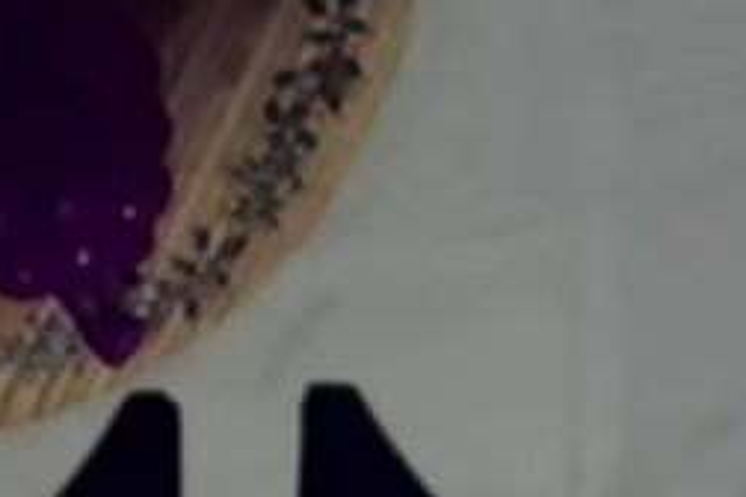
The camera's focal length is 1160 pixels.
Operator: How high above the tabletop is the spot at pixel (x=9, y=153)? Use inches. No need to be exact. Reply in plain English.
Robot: Its height is 2 inches.
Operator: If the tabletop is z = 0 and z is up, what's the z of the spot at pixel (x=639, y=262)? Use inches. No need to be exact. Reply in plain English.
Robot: It's 0 inches up.
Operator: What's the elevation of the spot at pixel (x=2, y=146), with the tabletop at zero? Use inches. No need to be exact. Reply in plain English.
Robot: Its height is 2 inches.
